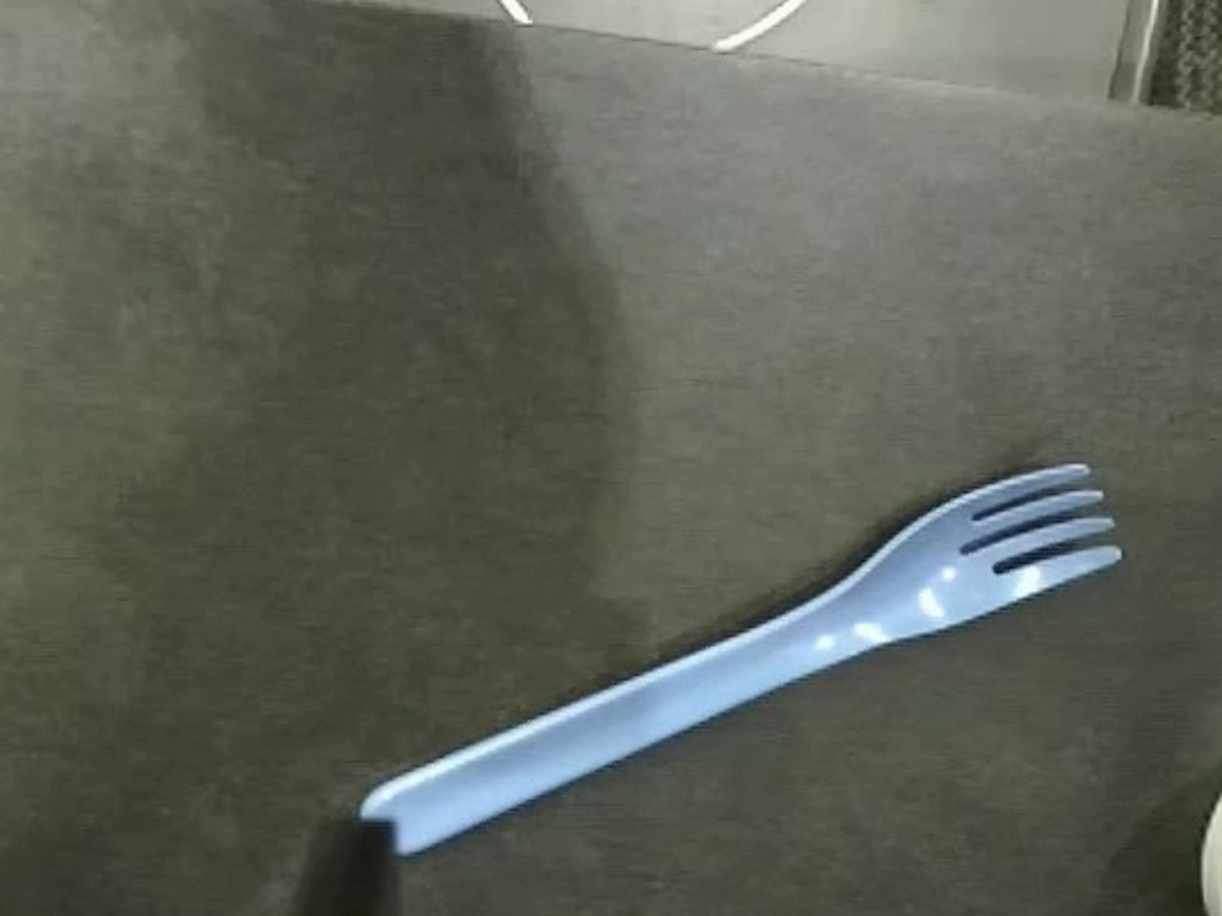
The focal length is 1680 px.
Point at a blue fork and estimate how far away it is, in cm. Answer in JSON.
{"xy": [994, 549], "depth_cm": 36.4}
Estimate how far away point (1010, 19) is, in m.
1.151
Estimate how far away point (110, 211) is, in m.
0.333
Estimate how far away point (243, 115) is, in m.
0.328
